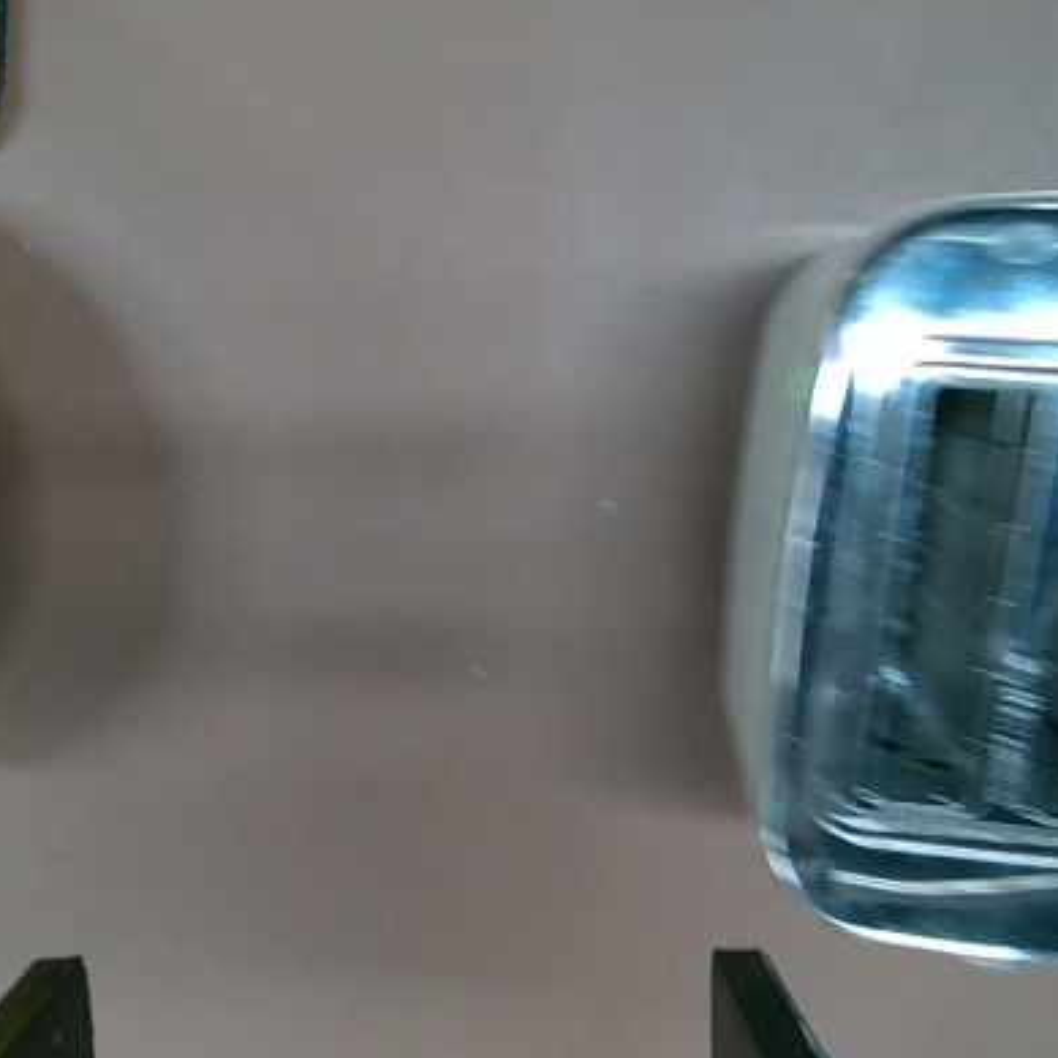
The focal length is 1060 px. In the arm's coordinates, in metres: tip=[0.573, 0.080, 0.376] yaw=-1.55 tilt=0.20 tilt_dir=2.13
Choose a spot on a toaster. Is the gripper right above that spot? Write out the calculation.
Toaster: pixel (1037, 436)
Where the gripper would land: (569, 548)
Offset right in the image ≈ 0.155 m
Offset up in the image ≈ 0.068 m
Image right, in the arm's axes = (cos(yaw), sin(yaw)) = (cos(-1.55), sin(-1.55)) = (0.021, -1.000)
Image up, in the arm's axes = (-sin(yaw), cos(yaw)) = (1.000, 0.021)
Move = offset right × image right + offset up × image up = 0.155 × (0.021, -1.000) + 0.068 × (1.000, 0.021) = (0.071, -0.154) m
Goal = tip + move = (0.573, 0.080) + (0.071, -0.154) = (0.644, -0.074) m
Length of the move = √(0.071² + (-0.154)²) = 0.170 m
Lined up (within 0.02 m)? 0.170 ≥ 0.02, so no
